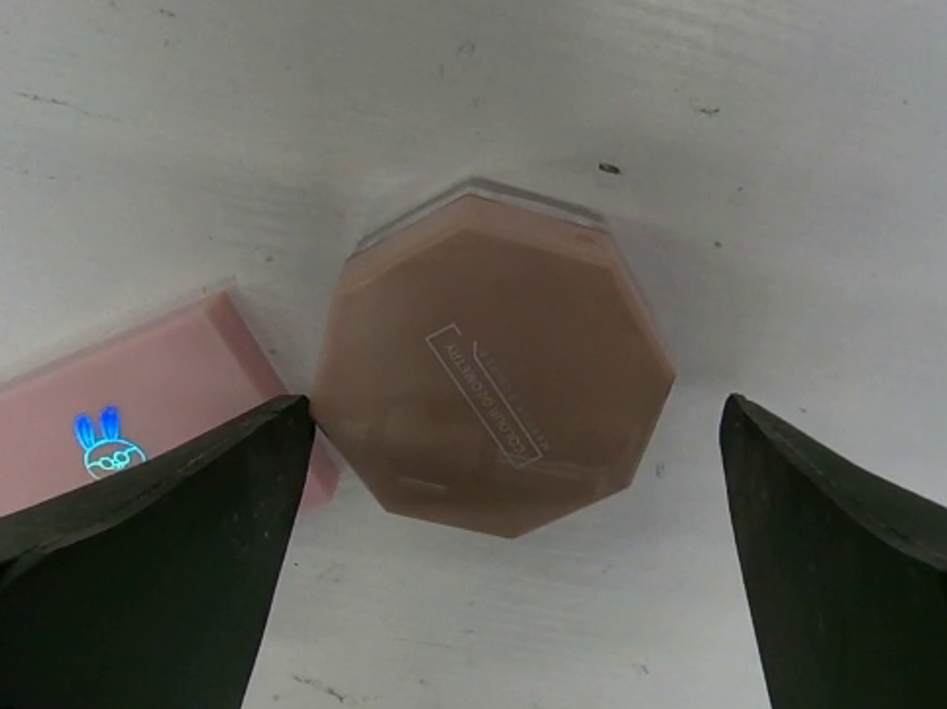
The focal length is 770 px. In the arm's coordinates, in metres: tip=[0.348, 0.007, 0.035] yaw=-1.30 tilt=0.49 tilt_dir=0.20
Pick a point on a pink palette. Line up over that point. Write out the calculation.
Pink palette: at (138, 395)
Where the gripper would land: (514, 415)
Offset right in the picture ≈ -0.080 m
Offset up in the picture ≈ -0.003 m
Picture right, in the arm's axes = (cos(yaw), sin(yaw)) = (cos(-1.30), sin(-1.30)) = (0.267, -0.964)
Picture up, in the arm's axes = (-sin(yaw), cos(yaw)) = (0.964, 0.267)
Move = offset right · picture right + offset up · picture up = -0.080 · (0.267, -0.964) + (-0.003) · (0.964, 0.267) = (-0.024, 0.076) m
New position = tip + move = (0.348, 0.007) + (-0.024, 0.076) = (0.324, 0.083) m
Distance to move = √((-0.024)² + 0.076²) = 0.080 m
Lined up to begin with (within 0.02 m)? 0.080 ≥ 0.02, so no
